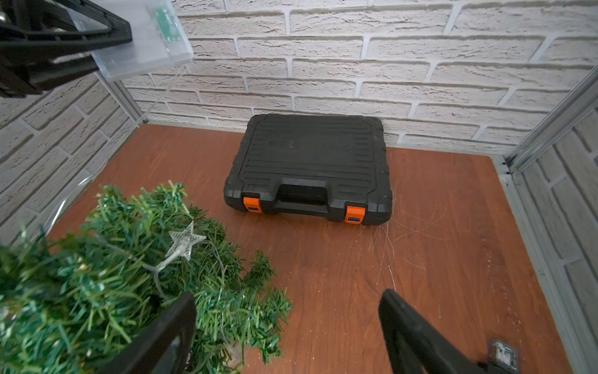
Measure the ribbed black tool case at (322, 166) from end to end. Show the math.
True span: about 35.1 cm
Opposite edges: (235, 158), (388, 172)
Span in the image = sqrt((388 - 235)^2 + (172 - 158)^2) = 154 px
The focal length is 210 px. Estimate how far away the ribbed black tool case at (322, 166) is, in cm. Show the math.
Distance from the camera = focal length * true span / span in the image = 210 * 35.1 / 154 = 47.9 cm
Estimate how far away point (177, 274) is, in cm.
17.4
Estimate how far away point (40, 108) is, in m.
0.55
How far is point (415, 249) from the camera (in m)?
0.43
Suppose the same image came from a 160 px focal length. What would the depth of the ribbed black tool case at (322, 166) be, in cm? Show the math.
Distance from the camera = focal length * true span / span in the image = 160 * 35.1 / 154 = 36.5 cm
